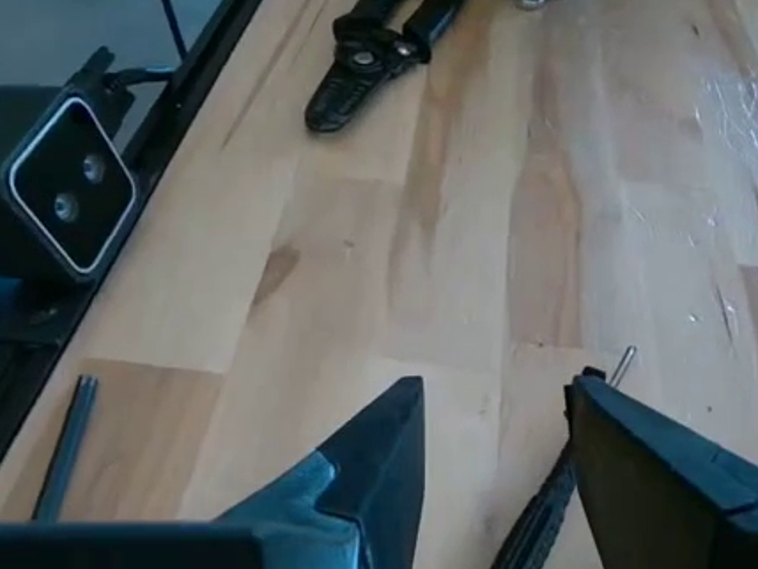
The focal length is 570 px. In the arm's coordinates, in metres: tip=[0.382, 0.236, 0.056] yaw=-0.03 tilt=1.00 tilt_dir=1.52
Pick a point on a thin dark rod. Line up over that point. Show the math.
Thin dark rod: at (64, 445)
Where the gripper would land: (474, 506)
Error right in the image ≈ -0.117 m
Error up in the image ≈ 0.012 m
Image right, in the arm's axes = (cos(yaw), sin(yaw)) = (cos(-0.03), sin(-0.03)) = (1.000, -0.030)
Image up, in the arm's axes = (-sin(yaw), cos(yaw)) = (0.030, 1.000)
Move = error right * image right + error up * image up = -0.117 * (1.000, -0.030) + 0.012 * (0.030, 1.000) = (-0.117, 0.016) m
New position = tip + move = (0.382, 0.236) + (-0.117, 0.016) = (0.265, 0.252) m
Length of the move = sqrt((-0.117)^2 + 0.016^2) = 0.118 m
Already lined up (within 0.02 m)? 0.118 >= 0.02, so no
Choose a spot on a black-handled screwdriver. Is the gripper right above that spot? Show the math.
Black-handled screwdriver: at (533, 523)
Where the gripper would land: (474, 506)
Error right in the image ≈ 0.015 m
Error up in the image ≈ -0.007 m
Image right, in the arm's axes = (cos(yaw), sin(yaw)) = (cos(-0.03), sin(-0.03)) = (1.000, -0.030)
Image up, in the arm's axes = (-sin(yaw), cos(yaw)) = (0.030, 1.000)
Move = error right * image right + error up * image up = 0.015 * (1.000, -0.030) + (-0.007) * (0.030, 1.000) = (0.015, -0.007) m
New position = tip + move = (0.382, 0.236) + (0.015, -0.007) = (0.397, 0.229) m
Length of the move = sqrt(0.015^2 + (-0.007)^2) = 0.017 m
Lined up (within 0.02 m)? 0.017 < 0.02, so yes
